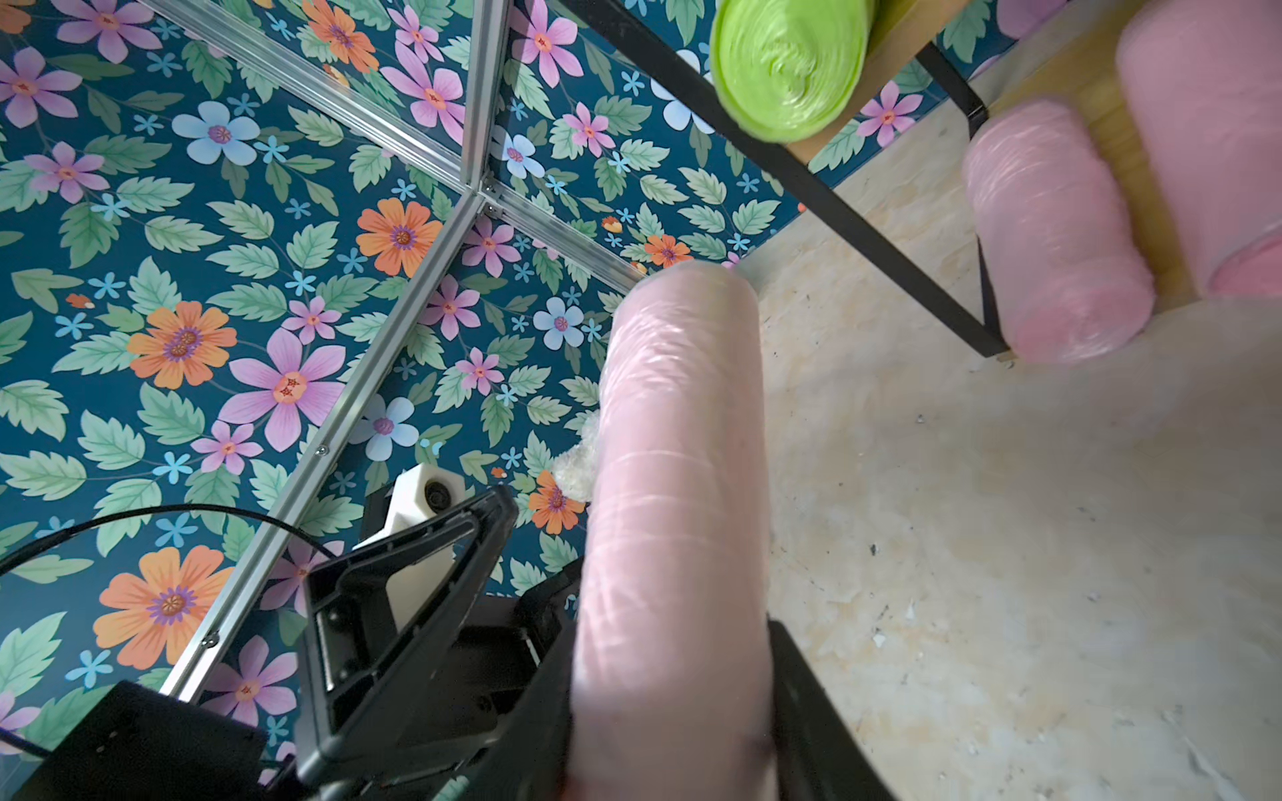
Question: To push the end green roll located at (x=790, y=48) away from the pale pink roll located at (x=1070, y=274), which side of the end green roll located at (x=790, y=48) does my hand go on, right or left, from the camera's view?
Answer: right

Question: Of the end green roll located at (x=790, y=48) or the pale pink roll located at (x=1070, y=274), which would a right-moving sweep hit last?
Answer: the pale pink roll

